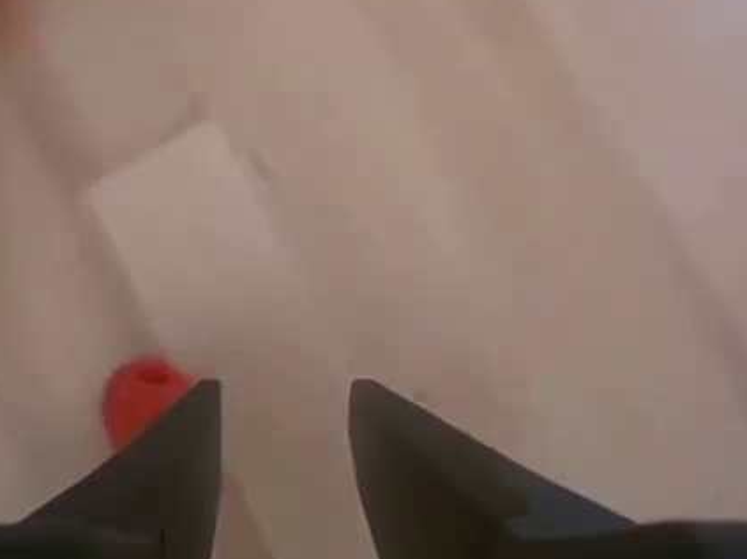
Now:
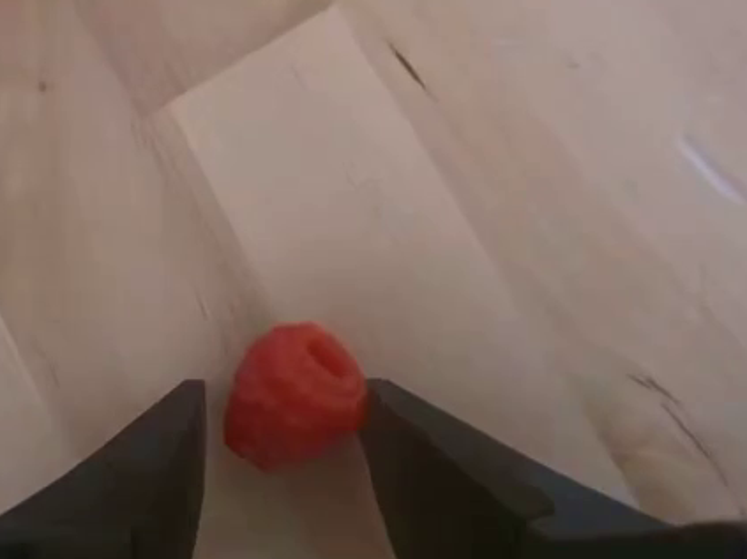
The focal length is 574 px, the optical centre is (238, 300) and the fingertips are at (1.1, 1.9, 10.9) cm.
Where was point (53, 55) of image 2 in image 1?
out of view
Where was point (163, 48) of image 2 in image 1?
[83, 147]
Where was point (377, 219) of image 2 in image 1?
[238, 280]
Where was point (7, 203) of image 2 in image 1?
out of view
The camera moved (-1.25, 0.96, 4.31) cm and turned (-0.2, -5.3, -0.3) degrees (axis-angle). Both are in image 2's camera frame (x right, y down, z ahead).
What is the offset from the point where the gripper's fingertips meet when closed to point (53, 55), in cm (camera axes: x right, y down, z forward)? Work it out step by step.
Match in image 1: out of view, so can't triangulate
Depth by eye ≈ 12.3 cm
Right of the camera = (x − centre x) × depth ÷ focal length = (53 − 238) × 12.3 ÷ 574 = -4.0 cm
Down from the camera = (y − centre y) × depth ÷ focal length = (55 − 300) × 12.3 ÷ 574 = -5.2 cm
Offset = (right, down, depth) − fingertips = (-4.0, -5.2, 12.3) − (1.1, 1.9, 10.9) = (-5.1, -7.1, 1.4) cm
Between the fingers? no
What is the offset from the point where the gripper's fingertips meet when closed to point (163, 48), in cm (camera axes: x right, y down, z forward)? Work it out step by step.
Match in image 1: (83, 147)
Lens distortion: small
Without the rotation = (83, 147) rotated by (0.2, 5.3, 0.3) degrees = (139, 147)
Disparity in y = 147 − 48 = 99 px
Pixels from centre = 147 − 300 = -153 px
Depth = (focal length × move down − pixels from centre × move ahead) ÷ disparity = (574 × 0.96 − (-153) × 4.31) ÷ 99 = (551.04 − (-659.43)) ÷ 99 = 1210.47 ÷ 99 = 12.2 cm
Right of the camera = (x − centre x) × depth ÷ focal length = (163 − 238) × 12.2 ÷ 574 = -1.6 cm
Down from the camera = (y − centre y) × depth ÷ focal length = (48 − 300) × 12.2 ÷ 574 = -5.4 cm
Offset = (right, down, depth) − fingertips = (-1.6, -5.4, 12.2) − (1.1, 1.9, 10.9) = (-2.7, -7.3, 1.3) cm
Between the fingers? no
